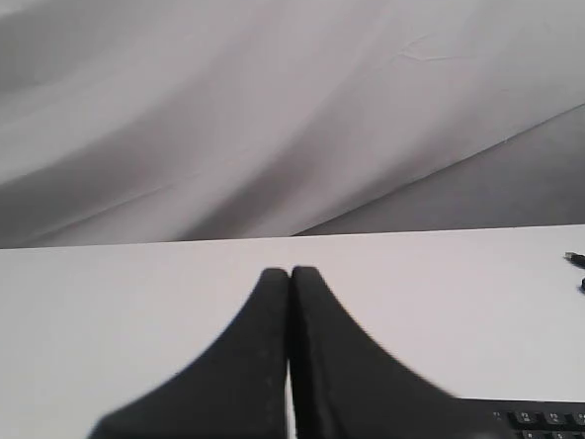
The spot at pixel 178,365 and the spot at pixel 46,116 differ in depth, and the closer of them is the spot at pixel 178,365.
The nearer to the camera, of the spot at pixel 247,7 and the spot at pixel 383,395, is the spot at pixel 383,395.
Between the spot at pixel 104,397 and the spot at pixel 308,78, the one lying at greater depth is the spot at pixel 308,78.
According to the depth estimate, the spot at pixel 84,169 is 730 mm from the camera.
